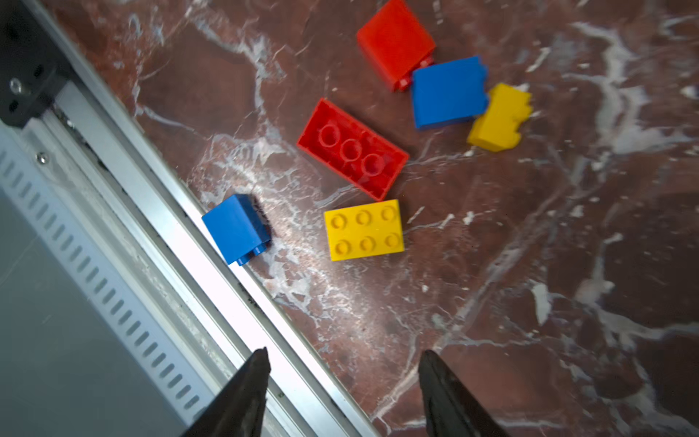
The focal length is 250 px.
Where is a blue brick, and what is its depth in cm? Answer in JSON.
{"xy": [236, 228], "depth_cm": 17.6}
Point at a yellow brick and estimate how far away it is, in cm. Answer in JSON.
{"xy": [365, 229], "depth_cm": 16.0}
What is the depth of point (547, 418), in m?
0.177
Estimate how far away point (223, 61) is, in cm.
18.2
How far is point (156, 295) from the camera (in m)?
0.202
